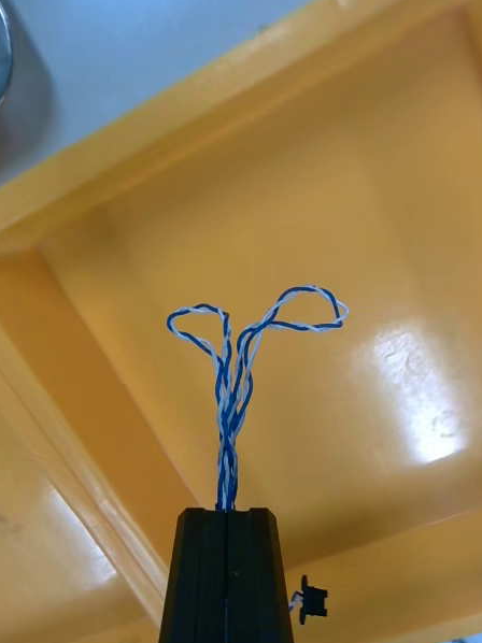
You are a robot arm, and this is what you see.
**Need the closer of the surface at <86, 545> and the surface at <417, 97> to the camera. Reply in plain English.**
Going with the surface at <417, 97>.

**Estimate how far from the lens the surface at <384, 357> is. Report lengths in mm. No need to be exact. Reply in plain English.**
Looks like 272 mm.

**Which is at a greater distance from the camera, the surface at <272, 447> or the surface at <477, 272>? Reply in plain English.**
The surface at <272, 447> sits farther back.

